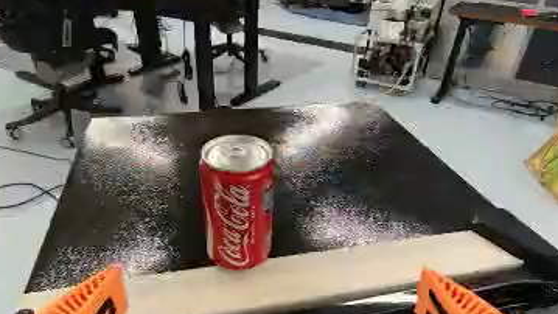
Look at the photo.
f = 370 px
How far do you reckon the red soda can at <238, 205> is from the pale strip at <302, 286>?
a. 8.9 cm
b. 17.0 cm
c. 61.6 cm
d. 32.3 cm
a
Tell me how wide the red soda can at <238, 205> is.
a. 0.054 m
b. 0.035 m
a
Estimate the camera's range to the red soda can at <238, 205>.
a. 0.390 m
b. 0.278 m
b
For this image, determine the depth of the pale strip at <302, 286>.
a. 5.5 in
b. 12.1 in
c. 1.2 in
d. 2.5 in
b
